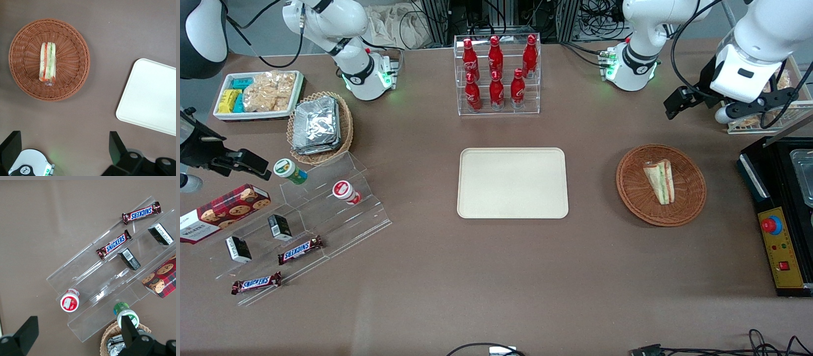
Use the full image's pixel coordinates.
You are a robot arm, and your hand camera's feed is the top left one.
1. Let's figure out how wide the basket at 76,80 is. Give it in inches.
Close to 11.6 in.
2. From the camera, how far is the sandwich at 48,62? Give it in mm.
Roughly 497 mm.
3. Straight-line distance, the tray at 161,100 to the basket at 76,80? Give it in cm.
Approximately 35.6 cm.
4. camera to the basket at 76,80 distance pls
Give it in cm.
56.9 cm from the camera.
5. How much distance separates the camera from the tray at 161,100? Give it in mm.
The camera is 605 mm from the tray at 161,100.
